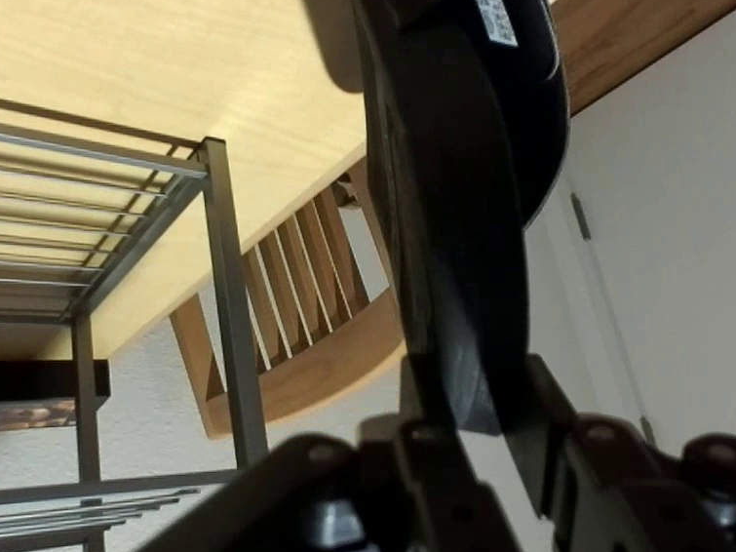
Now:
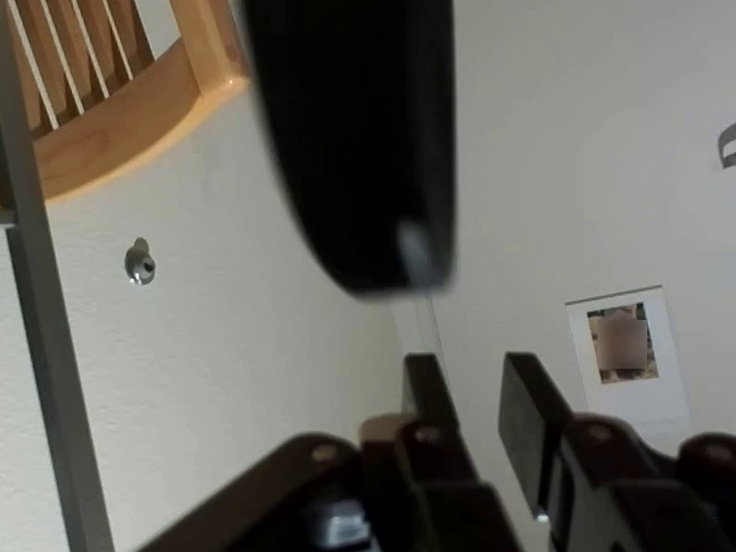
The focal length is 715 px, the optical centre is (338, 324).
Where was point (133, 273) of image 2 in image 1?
hidden
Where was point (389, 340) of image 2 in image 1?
hidden
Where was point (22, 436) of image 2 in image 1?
out of view
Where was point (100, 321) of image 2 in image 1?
hidden
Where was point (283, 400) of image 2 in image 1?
out of view
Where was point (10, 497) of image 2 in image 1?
out of view
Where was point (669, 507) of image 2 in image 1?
on the gripper
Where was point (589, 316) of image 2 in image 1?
out of view
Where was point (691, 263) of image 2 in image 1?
out of view
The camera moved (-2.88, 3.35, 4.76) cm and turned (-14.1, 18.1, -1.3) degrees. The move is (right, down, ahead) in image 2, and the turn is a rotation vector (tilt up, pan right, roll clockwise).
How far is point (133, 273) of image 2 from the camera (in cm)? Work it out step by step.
In image 1: hidden, so can't triangulate
Estimated depth ≈ 134.2 cm
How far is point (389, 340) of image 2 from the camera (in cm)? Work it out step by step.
In image 1: hidden, so can't triangulate
Estimated depth ≈ 223.7 cm
